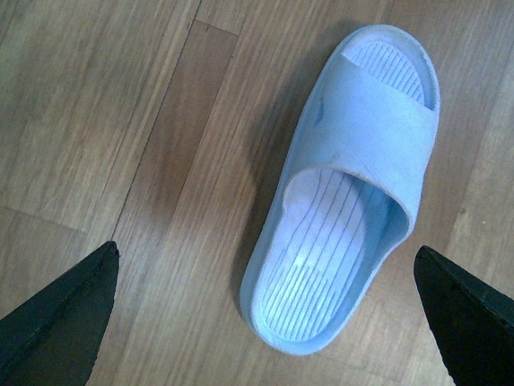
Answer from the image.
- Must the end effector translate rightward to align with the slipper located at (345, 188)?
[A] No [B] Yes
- [B] Yes
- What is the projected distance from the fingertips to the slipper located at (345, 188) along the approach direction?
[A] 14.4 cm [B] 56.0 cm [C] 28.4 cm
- [A] 14.4 cm
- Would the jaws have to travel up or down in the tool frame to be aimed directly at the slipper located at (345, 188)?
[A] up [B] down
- [B] down
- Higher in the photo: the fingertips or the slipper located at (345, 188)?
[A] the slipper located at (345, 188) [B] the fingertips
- [A] the slipper located at (345, 188)
